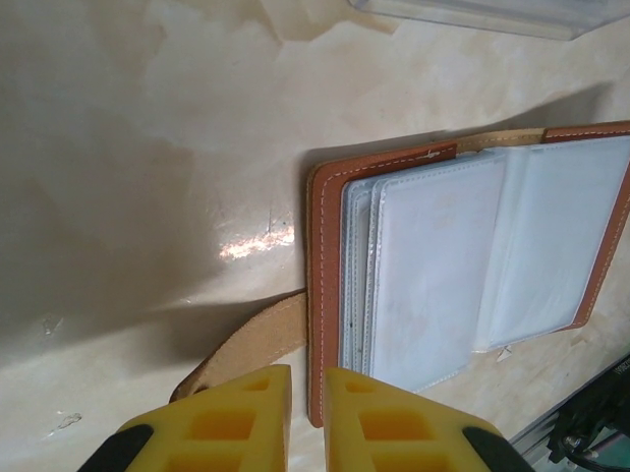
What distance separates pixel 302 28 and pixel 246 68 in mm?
17

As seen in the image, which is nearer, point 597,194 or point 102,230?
point 102,230

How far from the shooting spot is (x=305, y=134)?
4.22 inches

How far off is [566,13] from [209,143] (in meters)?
0.140

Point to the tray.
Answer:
[474, 7]

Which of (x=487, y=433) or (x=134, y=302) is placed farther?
(x=134, y=302)

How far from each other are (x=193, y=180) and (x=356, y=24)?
0.189ft

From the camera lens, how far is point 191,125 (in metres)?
0.090

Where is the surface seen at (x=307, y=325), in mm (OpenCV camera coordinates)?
(-2, 30, 133)

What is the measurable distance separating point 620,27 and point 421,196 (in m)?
0.126

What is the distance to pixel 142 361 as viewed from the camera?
10.6cm

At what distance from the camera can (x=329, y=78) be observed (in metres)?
0.105

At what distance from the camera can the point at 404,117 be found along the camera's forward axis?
0.124 m

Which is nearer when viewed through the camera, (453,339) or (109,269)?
(109,269)

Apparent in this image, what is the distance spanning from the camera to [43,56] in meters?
0.072

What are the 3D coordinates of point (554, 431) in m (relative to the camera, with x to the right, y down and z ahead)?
(0.209, 0.171, 0.349)

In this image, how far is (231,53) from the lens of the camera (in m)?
0.089

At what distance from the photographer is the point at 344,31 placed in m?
0.102
